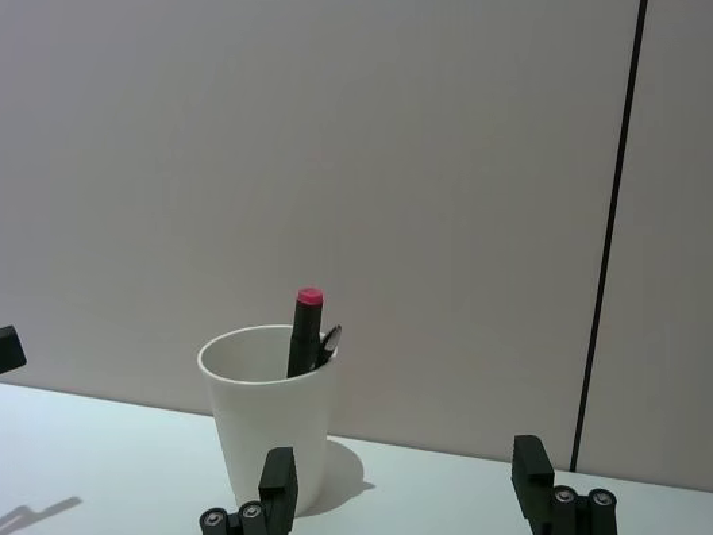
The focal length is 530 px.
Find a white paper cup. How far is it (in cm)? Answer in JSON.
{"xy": [265, 411], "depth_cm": 31.6}
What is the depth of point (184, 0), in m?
0.366
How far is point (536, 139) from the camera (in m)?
0.344
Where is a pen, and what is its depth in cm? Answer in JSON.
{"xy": [309, 299], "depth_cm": 30.8}
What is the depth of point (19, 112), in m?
0.422
